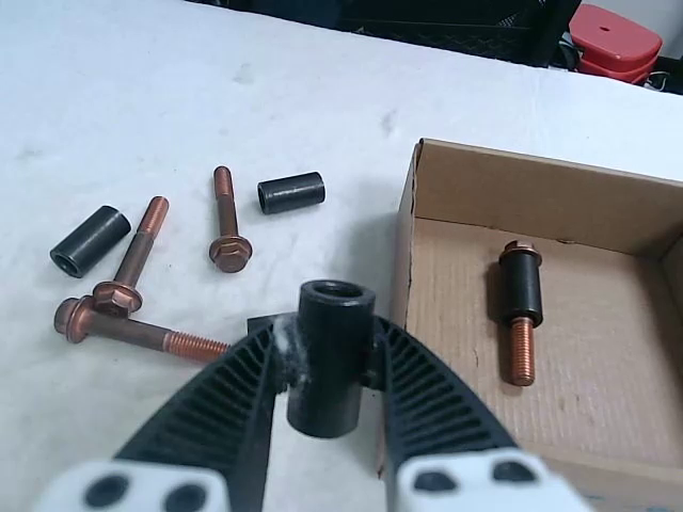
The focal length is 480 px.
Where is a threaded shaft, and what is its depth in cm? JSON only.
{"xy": [523, 372], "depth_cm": 21.3}
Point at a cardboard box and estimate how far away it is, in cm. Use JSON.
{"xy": [601, 413], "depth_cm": 21.5}
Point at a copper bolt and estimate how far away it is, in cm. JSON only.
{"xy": [231, 250], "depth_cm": 23.1}
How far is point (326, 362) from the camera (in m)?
0.116
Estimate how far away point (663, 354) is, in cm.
24.0
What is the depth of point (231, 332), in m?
0.218
